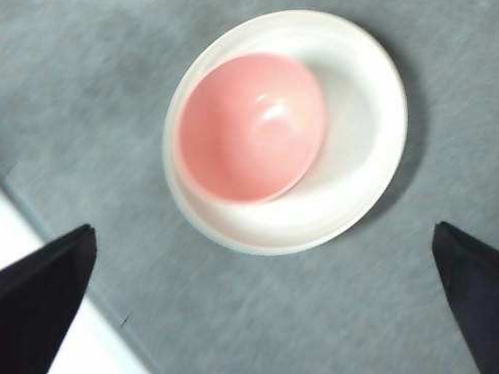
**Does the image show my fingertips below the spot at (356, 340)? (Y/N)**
N.

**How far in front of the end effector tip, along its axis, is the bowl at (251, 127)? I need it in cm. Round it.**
26 cm.

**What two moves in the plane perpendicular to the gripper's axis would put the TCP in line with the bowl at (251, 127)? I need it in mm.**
Left 11 mm, then down 68 mm.

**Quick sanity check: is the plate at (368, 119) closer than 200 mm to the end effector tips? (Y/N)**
N.

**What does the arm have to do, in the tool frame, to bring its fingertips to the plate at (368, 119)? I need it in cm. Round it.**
Right 8 cm, then down 5 cm, then forward 23 cm.

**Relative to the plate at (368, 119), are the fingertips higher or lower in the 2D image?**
Lower.

